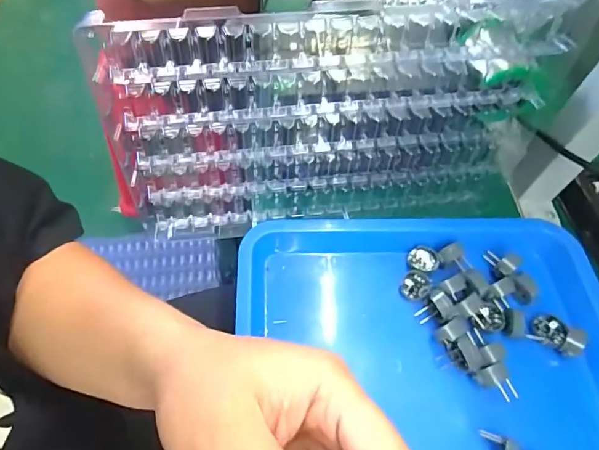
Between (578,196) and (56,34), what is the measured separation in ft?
6.669

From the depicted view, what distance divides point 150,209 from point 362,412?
12.34 inches

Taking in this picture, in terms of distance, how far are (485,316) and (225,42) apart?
33.5 cm

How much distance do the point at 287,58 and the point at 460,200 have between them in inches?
10.31

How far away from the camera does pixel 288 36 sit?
0.289 meters

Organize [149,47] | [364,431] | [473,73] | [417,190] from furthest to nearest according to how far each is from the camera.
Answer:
[417,190] → [473,73] → [149,47] → [364,431]

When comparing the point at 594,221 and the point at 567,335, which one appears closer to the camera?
the point at 567,335

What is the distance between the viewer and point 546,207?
0.506 meters

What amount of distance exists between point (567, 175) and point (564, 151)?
4.3 centimetres

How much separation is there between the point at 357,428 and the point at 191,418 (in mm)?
67

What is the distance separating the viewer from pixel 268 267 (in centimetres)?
43.9

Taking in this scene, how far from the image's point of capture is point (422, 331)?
0.412 m

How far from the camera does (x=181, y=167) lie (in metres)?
0.375

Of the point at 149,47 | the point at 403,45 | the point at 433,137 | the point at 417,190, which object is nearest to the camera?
the point at 149,47

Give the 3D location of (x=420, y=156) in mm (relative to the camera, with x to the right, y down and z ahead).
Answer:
(118, -70, 420)

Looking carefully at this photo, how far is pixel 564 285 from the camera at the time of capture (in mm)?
438

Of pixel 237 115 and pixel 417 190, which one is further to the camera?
pixel 417 190

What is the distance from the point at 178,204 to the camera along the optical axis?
41.9 cm

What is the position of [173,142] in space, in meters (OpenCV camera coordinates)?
(-0.113, -0.075, 0.363)

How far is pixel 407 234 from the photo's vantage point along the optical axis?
43.8 centimetres

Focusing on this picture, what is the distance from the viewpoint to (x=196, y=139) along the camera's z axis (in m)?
0.365

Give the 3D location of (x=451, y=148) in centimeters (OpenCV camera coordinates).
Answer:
(14.7, -7.7, 41.8)

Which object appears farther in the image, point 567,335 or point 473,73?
point 567,335
